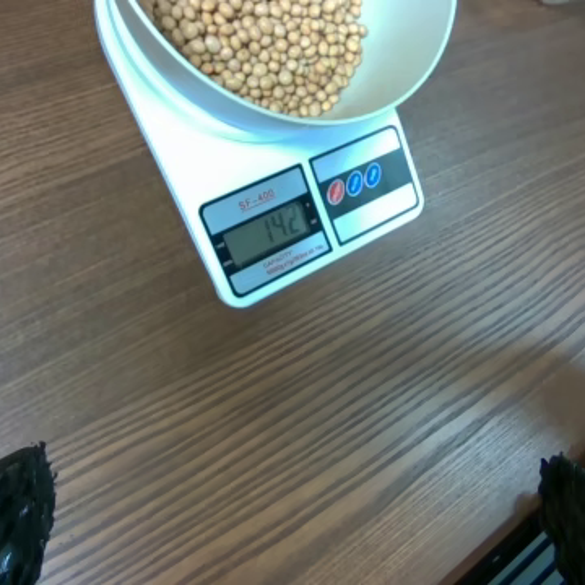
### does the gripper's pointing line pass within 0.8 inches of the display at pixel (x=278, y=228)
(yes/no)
No.

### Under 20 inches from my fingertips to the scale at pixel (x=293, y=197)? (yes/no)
Yes.

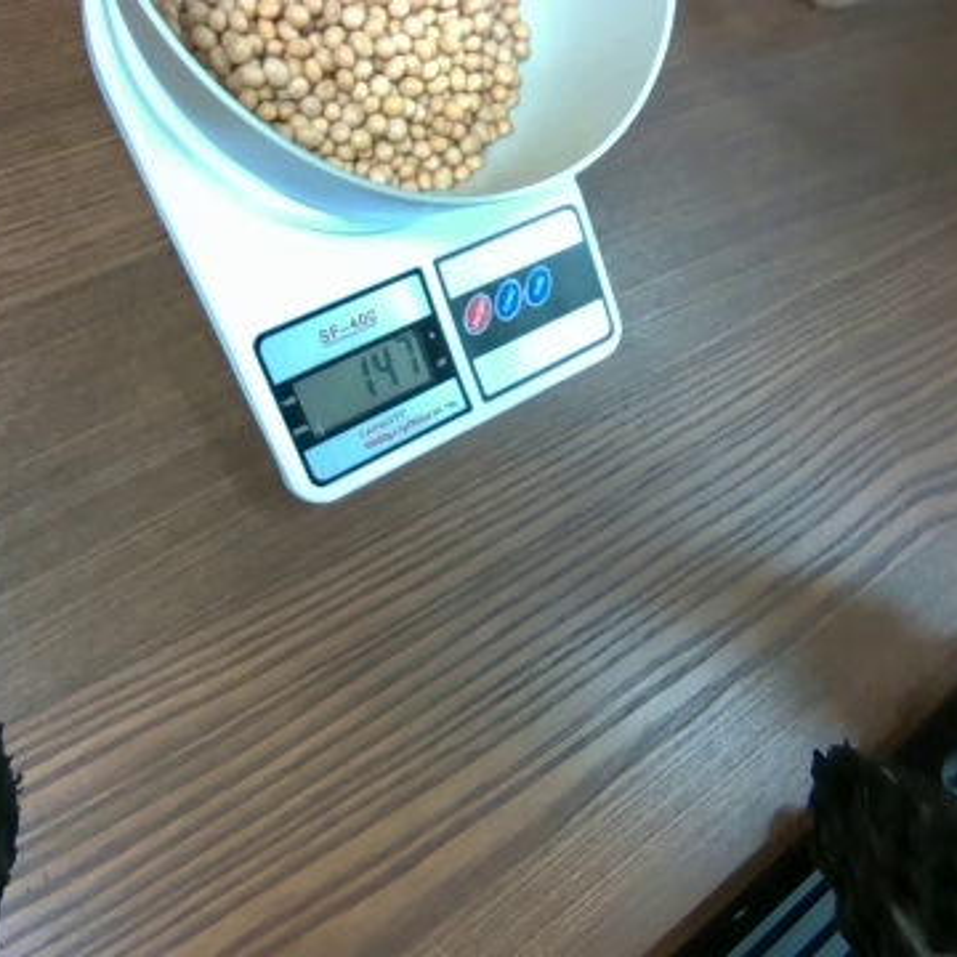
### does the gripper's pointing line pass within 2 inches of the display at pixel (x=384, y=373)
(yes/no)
Yes.

